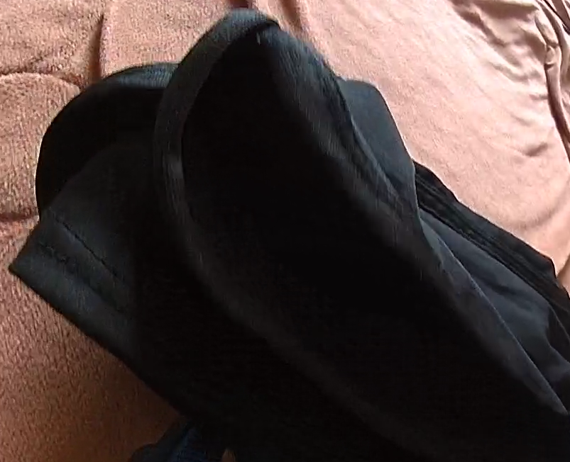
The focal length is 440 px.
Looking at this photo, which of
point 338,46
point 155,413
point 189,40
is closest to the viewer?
point 155,413

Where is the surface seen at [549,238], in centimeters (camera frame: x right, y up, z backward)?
(18.0, -0.2, -26.2)

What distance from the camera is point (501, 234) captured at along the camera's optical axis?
0.570 feet

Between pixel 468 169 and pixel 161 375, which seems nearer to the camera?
pixel 161 375

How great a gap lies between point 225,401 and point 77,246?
0.047 meters

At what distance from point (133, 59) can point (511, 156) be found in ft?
0.829

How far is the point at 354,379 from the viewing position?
95 millimetres

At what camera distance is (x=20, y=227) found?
0.110 meters

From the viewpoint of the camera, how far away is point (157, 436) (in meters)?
0.110

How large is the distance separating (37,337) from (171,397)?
0.149 feet

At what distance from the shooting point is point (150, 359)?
0.282ft

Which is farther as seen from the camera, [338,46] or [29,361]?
[338,46]

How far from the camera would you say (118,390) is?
0.110m

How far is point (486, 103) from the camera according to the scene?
0.292 meters

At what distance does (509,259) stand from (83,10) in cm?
20.4

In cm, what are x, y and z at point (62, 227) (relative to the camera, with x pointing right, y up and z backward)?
(-4.6, 0.2, -8.1)

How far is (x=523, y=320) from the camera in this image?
0.140 metres
